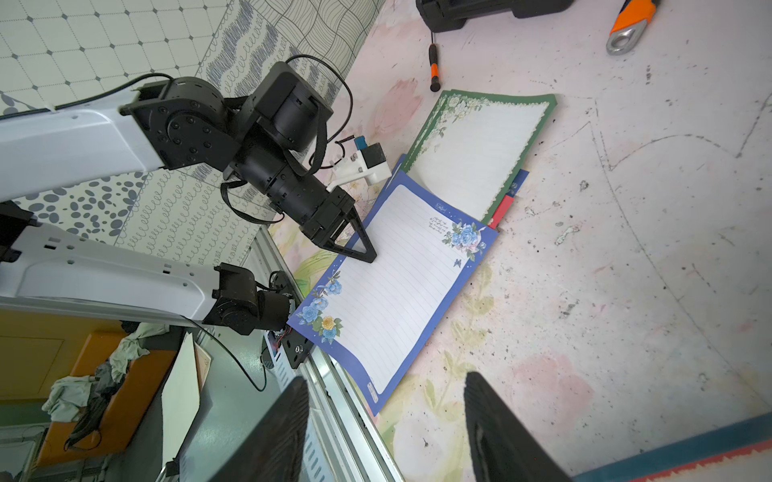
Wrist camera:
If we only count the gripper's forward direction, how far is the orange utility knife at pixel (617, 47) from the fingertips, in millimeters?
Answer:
The orange utility knife at pixel (617, 47): 255 mm.
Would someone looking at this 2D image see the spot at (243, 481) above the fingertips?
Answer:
No.
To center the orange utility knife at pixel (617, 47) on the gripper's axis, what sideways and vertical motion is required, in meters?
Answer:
The gripper should go 0.230 m right and 0.124 m up.
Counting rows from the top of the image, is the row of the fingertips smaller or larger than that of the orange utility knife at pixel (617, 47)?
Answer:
The row number is larger for the fingertips.
